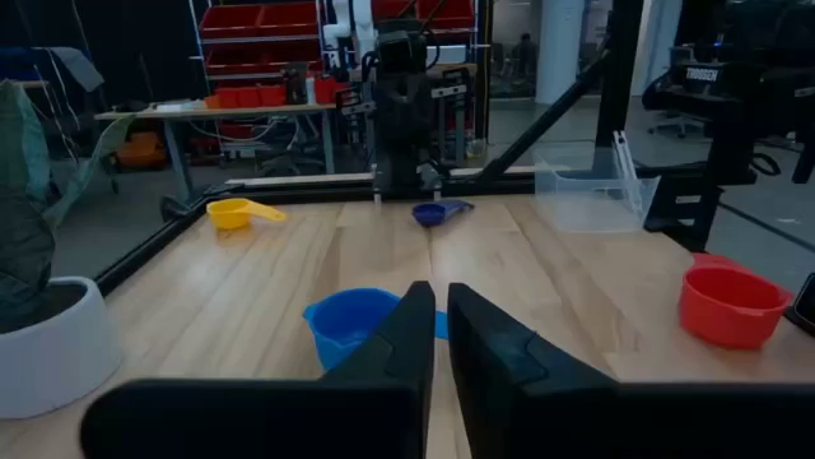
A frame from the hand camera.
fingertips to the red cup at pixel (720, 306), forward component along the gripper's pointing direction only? 8.3 in.
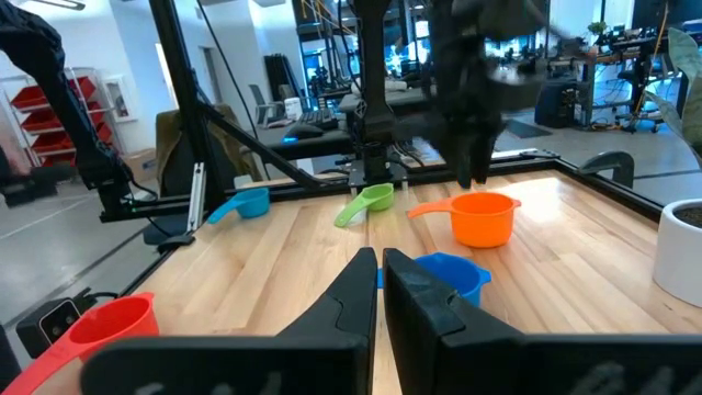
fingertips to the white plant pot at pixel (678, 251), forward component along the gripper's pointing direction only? 7.7 in.
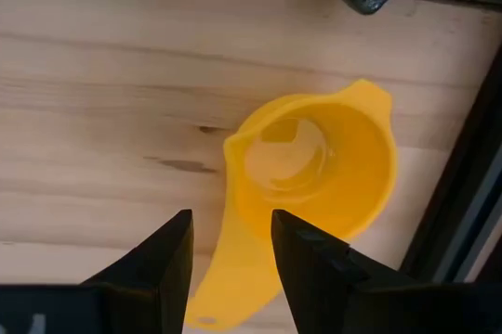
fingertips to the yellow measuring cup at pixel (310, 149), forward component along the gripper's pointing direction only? 1.8 in.
